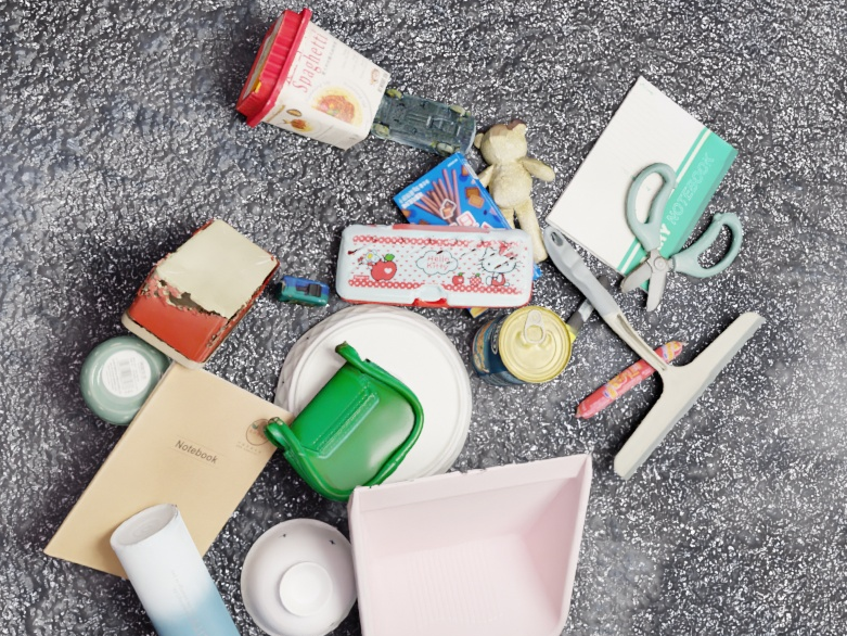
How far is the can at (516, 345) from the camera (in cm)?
101.8
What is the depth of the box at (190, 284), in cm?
92.9
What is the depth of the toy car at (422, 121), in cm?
107.4
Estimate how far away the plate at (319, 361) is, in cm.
101.3
